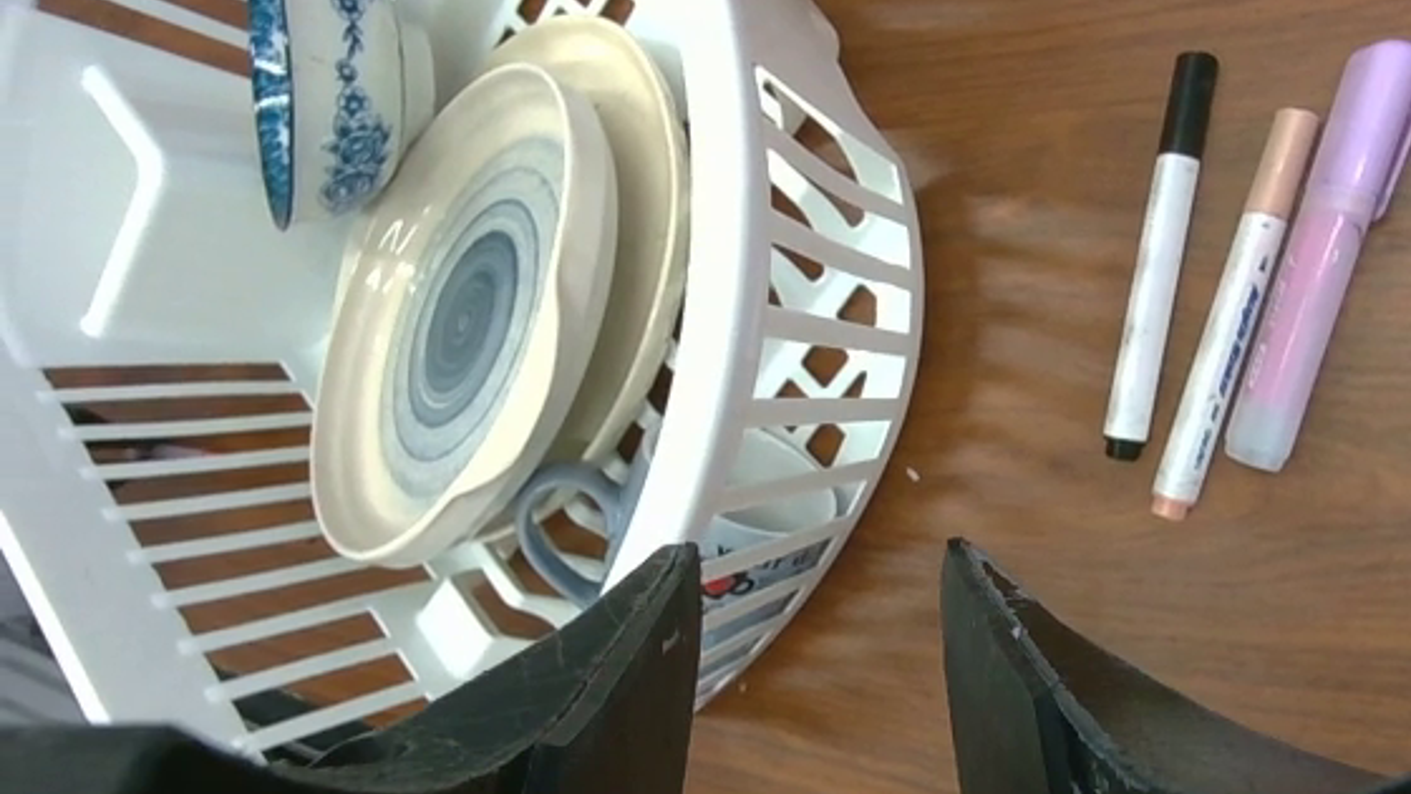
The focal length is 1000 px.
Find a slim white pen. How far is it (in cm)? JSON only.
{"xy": [1251, 263], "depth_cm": 28.2}
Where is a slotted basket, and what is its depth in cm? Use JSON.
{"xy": [165, 321], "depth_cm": 43.2}
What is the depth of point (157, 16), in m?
0.41
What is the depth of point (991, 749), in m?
0.11
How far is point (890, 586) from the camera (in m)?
0.35
